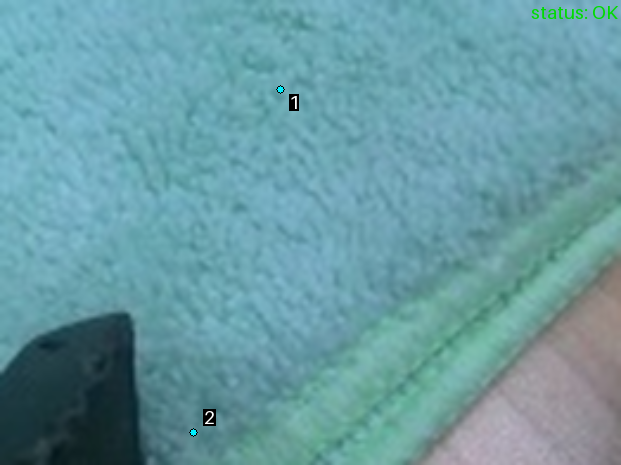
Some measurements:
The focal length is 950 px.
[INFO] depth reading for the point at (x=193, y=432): 102mm
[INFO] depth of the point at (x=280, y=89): 121mm
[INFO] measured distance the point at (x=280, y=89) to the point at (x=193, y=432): 45mm
